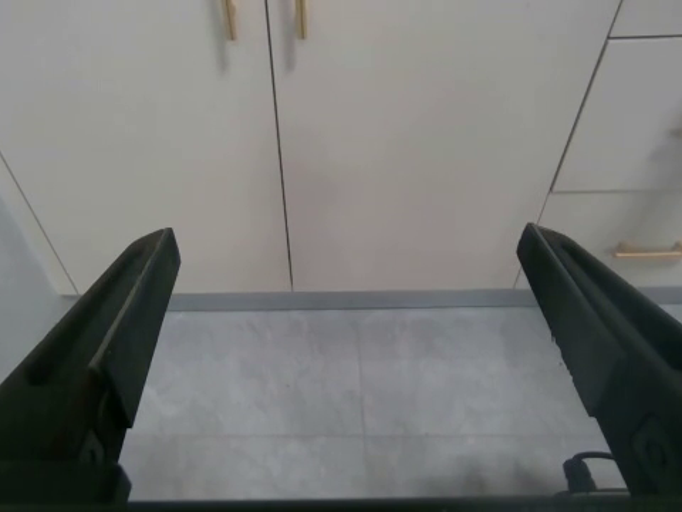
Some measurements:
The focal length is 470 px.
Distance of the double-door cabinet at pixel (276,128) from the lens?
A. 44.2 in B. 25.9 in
B
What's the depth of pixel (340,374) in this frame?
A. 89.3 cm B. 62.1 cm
A
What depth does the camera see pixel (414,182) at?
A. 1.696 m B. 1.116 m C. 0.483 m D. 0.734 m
D
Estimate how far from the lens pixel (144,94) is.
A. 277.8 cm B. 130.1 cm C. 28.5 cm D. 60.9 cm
D
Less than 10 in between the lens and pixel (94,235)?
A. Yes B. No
B
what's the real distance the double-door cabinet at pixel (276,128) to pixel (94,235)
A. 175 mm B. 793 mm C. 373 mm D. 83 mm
C
